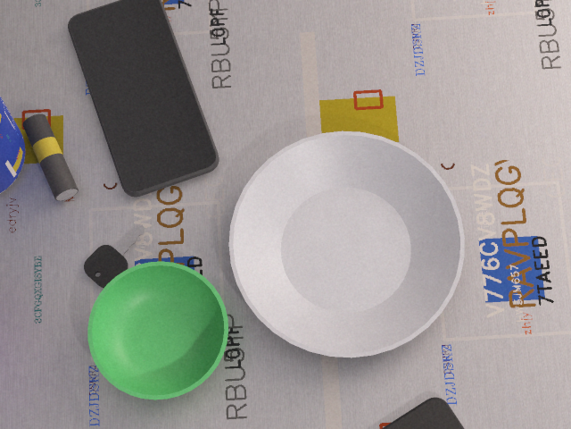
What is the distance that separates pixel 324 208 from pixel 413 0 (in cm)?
18.4

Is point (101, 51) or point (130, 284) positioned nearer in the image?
point (130, 284)

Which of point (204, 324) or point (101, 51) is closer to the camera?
point (204, 324)

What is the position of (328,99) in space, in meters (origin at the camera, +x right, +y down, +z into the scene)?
(0.033, -0.087, 0.990)

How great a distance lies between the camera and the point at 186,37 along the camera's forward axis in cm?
100.7

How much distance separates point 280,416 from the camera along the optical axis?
3.012 feet

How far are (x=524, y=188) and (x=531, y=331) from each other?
0.353ft

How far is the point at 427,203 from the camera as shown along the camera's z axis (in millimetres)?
948

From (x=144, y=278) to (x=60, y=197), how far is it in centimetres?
9.1

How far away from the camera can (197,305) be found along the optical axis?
0.934 meters

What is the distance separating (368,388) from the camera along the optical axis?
36.34 inches

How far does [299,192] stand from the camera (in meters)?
0.960

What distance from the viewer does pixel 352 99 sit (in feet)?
3.246

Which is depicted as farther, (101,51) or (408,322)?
(101,51)

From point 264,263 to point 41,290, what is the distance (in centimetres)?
16.3

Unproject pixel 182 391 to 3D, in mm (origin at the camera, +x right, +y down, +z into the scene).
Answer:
(-71, 121, 896)

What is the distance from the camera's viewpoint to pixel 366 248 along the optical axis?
0.950 metres
